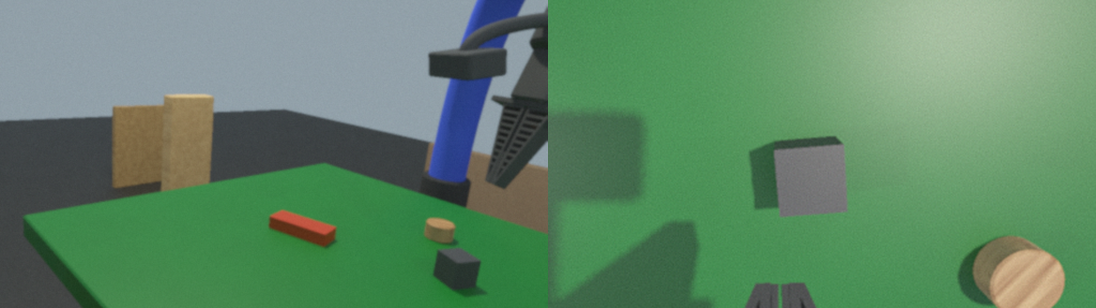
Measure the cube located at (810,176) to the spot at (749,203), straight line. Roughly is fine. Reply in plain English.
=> The Euclidean distance from the cube located at (810,176) to the spot at (749,203) measures 2 inches.
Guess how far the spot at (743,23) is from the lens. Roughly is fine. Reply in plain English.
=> From the viewpoint of this photo, the spot at (743,23) is 8 inches away.
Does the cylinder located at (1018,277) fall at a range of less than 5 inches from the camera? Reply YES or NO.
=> NO
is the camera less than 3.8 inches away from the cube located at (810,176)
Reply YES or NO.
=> NO
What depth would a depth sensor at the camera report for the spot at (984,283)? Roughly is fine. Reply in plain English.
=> The camera is separated from the spot at (984,283) by 9 inches.
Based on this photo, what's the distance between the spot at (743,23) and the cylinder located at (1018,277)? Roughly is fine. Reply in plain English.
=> The actual distance between the spot at (743,23) and the cylinder located at (1018,277) is close to 7 inches.
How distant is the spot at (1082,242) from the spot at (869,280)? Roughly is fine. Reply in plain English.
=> The 3D distance between the spot at (869,280) and the spot at (1082,242) comes to 5 inches.
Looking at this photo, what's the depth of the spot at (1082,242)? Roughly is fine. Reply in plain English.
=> Relative to the camera, the spot at (1082,242) sits at a depth of 10 inches.
